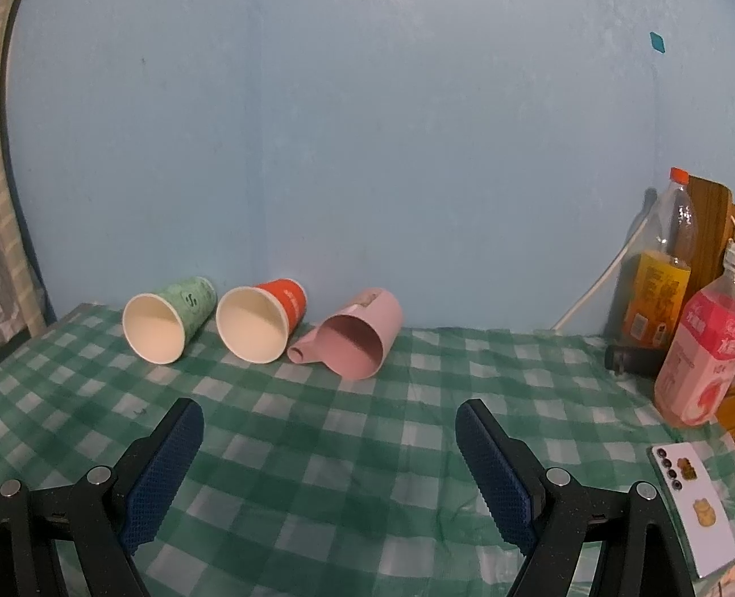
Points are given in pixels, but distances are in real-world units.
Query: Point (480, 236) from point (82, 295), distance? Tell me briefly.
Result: Around 0.672 metres, point to point.
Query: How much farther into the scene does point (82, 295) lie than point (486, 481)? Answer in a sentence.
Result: It's 0.407 metres deeper.
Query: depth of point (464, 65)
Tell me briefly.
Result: Roughly 0.338 metres.
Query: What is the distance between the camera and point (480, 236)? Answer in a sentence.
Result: The camera is 0.424 metres from point (480, 236).
